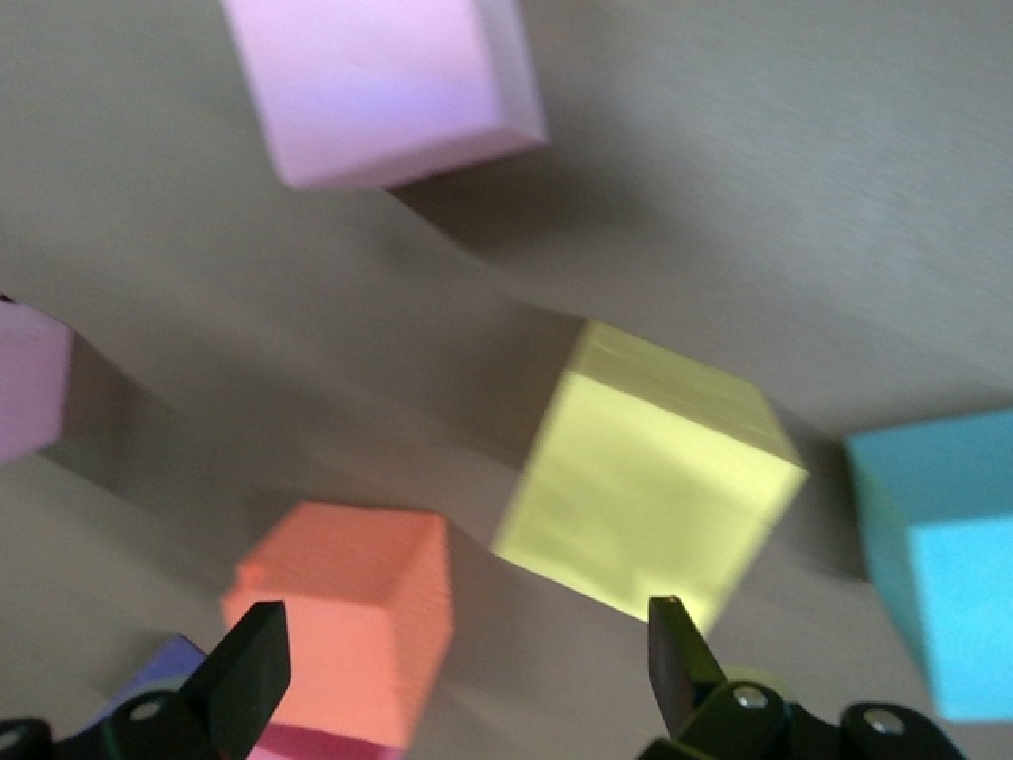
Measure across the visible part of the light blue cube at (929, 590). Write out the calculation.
Real size ≈ 7.6 cm
Edges: (929, 423), (929, 691)
Size in pixels = 691 − 423 = 268 px
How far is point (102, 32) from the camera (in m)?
0.215
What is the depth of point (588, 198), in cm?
19.6
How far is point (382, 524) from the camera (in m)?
0.240
